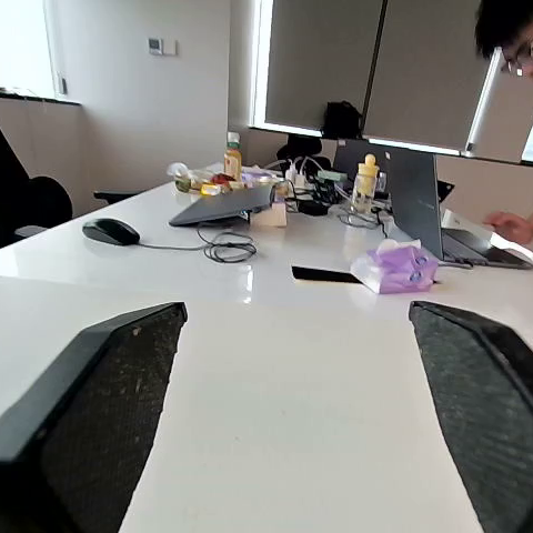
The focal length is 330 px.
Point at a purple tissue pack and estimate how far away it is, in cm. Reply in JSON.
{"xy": [398, 270], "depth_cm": 57.4}
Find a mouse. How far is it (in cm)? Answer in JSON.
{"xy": [110, 232], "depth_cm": 62.6}
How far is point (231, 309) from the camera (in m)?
0.462
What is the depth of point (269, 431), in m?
0.286
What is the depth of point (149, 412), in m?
0.078
